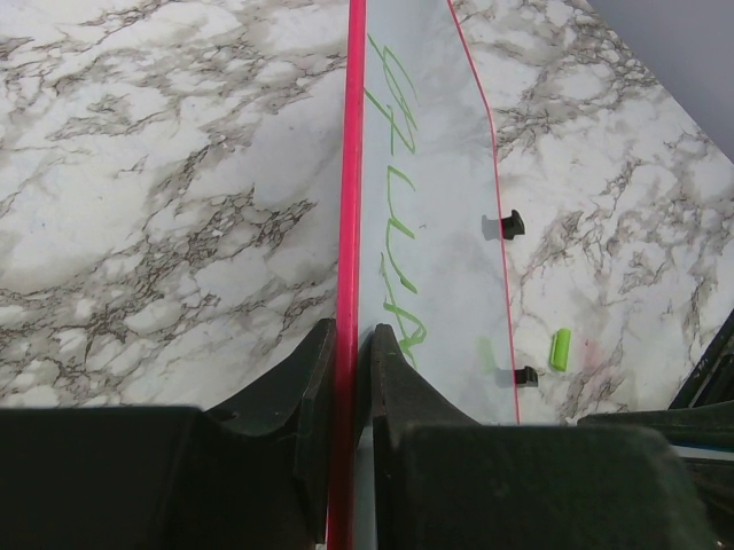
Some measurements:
> At what distance from the camera does the small green marker cap at (559, 348) appear in centimeters? No need to be exact. Tell me briefly.
That's 43 centimeters.
> Report the point-to-point distance between the small green marker cap at (559, 348) and the spot at pixel (571, 210). I need it in centimeters. No need to be exact. Tell me briefly.
roughly 17 centimeters
> What's the depth of the spot at pixel (399, 33) in this frame in centimeters? No need to be exact. Tell me briefly.
Maybe 22 centimeters.
